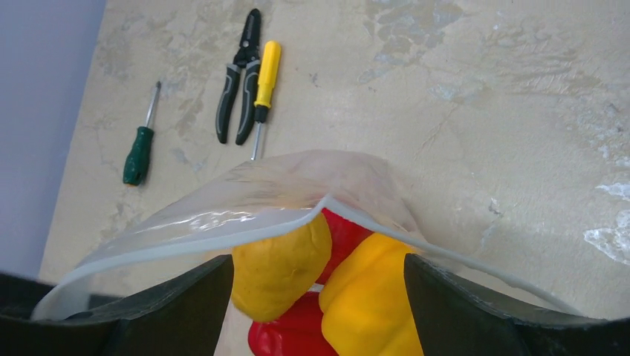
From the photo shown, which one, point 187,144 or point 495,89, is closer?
point 495,89

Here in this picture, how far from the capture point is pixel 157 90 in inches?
18.97

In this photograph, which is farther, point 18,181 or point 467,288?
point 18,181

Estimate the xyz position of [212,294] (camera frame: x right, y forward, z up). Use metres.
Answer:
(-0.039, 0.118, -0.041)

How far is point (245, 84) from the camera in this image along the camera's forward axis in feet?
1.286

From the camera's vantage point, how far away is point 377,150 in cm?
31.8

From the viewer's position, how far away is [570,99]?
0.832ft

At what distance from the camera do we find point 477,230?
270 millimetres

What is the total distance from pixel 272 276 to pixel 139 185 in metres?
0.364

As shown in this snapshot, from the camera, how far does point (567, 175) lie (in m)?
0.247

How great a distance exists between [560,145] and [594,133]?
23 mm

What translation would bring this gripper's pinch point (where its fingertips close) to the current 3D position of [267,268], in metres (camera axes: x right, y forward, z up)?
(-0.030, 0.051, -0.017)

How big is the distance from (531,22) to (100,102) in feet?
2.044

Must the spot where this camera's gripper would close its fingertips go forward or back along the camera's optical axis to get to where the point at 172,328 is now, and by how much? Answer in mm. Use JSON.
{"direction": "back", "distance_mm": 60}

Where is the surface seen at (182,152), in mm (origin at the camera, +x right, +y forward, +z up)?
(-189, 439, 41)

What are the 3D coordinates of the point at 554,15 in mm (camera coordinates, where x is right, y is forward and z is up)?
(196, 267, 139)

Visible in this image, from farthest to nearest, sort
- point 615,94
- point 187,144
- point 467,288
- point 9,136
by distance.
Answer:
1. point 9,136
2. point 187,144
3. point 615,94
4. point 467,288

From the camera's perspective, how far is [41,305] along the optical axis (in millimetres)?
101

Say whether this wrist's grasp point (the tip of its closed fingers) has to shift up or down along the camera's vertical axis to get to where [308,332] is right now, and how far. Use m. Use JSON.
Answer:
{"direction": "down", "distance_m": 0.078}

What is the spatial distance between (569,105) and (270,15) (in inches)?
13.26

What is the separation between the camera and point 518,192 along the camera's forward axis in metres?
0.260

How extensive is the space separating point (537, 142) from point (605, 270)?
0.104 m

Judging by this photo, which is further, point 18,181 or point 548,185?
point 18,181

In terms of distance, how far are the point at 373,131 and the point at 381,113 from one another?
0.066 ft

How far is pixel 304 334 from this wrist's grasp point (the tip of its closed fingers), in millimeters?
125

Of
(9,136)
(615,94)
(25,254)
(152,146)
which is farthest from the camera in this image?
(25,254)

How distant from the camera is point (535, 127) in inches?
10.30
